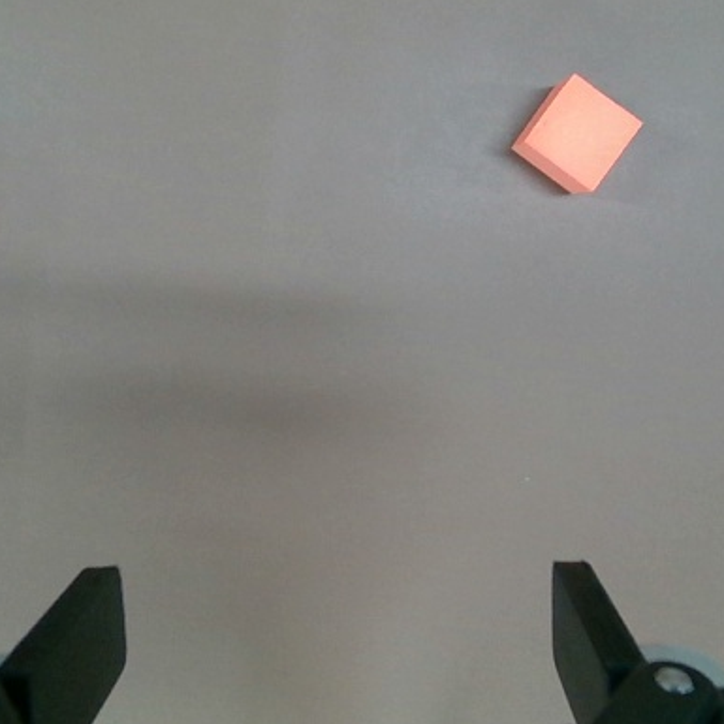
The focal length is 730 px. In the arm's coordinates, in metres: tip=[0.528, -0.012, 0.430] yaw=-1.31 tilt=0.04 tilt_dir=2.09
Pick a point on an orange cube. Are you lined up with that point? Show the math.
Orange cube: pixel (580, 130)
Spot straight below the gripper: (390, 316)
Error right in the image: about 0.137 m
Error up in the image: about 0.140 m
Image right, in the arm's axes = (cos(yaw), sin(yaw)) = (cos(-1.31), sin(-1.31)) = (0.258, -0.966)
Image up, in the arm's axes = (-sin(yaw), cos(yaw)) = (0.966, 0.258)
Move = error right * image right + error up * image up = 0.137 * (0.258, -0.966) + 0.140 * (0.966, 0.258) = (0.171, -0.096) m
New position = tip + move = (0.528, -0.012) + (0.171, -0.096) = (0.699, -0.108) m
Distance to move = sqrt(0.171^2 + (-0.096)^2) = 0.196 m
Lined up (within 0.02 m)? 0.196 >= 0.02, so no
